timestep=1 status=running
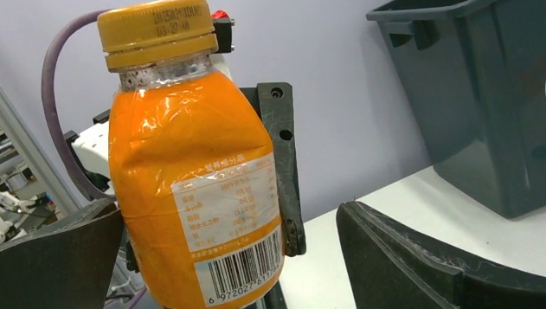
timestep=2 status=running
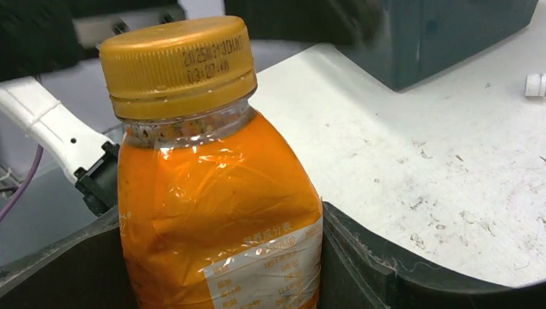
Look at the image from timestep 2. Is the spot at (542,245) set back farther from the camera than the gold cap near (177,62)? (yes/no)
Yes.
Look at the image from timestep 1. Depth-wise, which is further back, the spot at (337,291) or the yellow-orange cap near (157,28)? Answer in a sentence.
The spot at (337,291) is further.
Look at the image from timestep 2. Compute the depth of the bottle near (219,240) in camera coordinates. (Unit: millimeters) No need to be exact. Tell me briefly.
About 92 mm.
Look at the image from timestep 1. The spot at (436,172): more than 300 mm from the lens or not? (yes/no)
Yes.
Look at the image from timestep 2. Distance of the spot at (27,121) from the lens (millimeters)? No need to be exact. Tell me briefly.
Roughly 416 mm.
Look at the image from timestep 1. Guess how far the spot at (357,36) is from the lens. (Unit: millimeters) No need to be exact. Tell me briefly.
Approximately 735 mm.
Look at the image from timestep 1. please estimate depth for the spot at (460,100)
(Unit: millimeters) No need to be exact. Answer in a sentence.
It's 552 mm away.
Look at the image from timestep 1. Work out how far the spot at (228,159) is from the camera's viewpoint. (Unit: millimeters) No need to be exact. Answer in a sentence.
The camera is 127 mm from the spot at (228,159).
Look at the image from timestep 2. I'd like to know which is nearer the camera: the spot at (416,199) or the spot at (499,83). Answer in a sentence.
The closer one is the spot at (416,199).
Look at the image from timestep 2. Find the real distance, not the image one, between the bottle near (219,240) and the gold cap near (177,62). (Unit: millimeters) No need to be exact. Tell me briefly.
~43 mm
